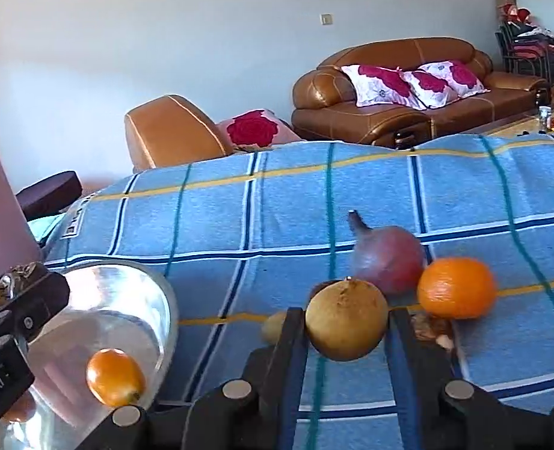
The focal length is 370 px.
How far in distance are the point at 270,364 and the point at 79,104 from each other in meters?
2.50

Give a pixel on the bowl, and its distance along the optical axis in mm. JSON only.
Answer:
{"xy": [159, 291], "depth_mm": 253}

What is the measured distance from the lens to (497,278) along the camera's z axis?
0.749 feet

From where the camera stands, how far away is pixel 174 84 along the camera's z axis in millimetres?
2290

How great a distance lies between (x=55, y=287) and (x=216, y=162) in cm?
25.2

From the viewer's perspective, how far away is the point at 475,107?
7.240 feet

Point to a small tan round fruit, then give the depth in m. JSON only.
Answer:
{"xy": [347, 319], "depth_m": 0.105}

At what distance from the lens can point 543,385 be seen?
144 mm

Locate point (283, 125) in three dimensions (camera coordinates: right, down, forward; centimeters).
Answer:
(2.8, -55.7, 203.0)

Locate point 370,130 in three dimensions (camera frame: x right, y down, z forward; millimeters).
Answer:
(505, -526, 1950)

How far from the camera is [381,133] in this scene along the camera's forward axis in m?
1.93

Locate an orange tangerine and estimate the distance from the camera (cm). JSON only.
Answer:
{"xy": [457, 288], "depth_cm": 18.9}

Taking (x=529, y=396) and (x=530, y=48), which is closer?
(x=529, y=396)

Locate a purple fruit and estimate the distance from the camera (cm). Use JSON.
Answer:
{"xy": [391, 258], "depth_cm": 22.3}

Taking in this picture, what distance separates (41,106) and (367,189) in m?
2.42

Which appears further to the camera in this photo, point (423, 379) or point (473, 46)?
point (473, 46)

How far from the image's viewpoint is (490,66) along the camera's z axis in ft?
9.63

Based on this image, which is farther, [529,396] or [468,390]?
[529,396]

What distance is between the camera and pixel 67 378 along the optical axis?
0.24 meters

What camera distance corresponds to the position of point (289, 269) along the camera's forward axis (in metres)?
0.30

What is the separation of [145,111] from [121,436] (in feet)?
4.93
